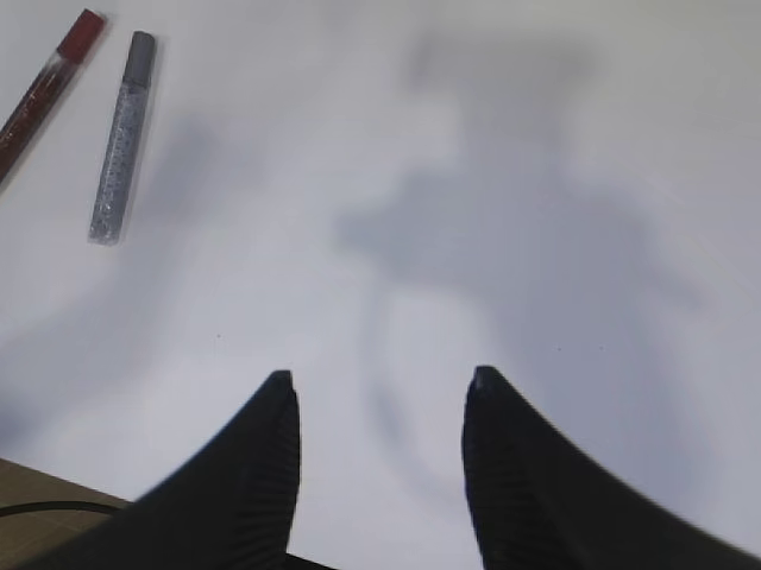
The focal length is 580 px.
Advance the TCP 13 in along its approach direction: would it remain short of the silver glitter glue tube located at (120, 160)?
Nope.
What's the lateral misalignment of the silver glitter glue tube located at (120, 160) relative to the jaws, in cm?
My estimate is 15 cm to the left.
